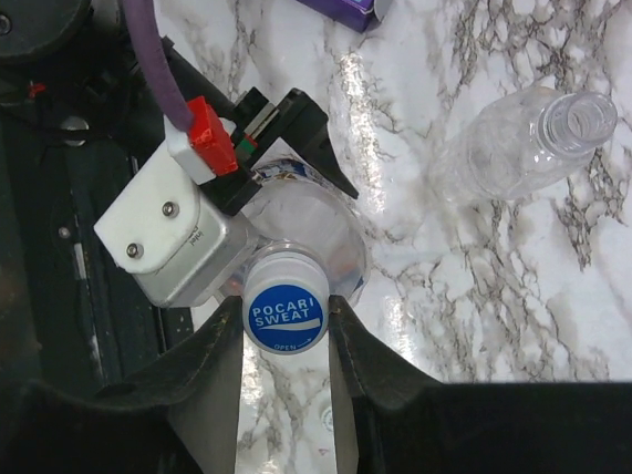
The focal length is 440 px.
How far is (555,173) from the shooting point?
9.94 inches

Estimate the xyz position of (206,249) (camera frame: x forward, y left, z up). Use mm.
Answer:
(145, 37, -4)

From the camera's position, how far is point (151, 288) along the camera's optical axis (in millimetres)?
151

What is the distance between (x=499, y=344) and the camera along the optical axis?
1.352 ft

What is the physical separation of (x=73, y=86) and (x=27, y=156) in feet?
0.987

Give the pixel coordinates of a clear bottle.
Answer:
(319, 239)

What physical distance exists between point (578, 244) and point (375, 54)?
26.1 centimetres

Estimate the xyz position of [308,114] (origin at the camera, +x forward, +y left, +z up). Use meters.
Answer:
(0.193, 0.004, 0.054)

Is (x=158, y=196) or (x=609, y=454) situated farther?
(x=158, y=196)

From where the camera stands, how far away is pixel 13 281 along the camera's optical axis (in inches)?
16.82

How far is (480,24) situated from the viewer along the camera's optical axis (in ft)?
1.357

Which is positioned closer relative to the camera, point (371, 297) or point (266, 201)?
point (266, 201)

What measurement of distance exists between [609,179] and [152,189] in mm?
422

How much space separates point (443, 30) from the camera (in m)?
0.415

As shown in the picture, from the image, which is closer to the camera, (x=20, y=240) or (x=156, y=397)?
(x=156, y=397)

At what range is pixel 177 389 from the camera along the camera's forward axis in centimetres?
7.2

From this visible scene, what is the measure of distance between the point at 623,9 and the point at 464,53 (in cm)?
14.9

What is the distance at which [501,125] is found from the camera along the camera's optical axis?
0.836ft
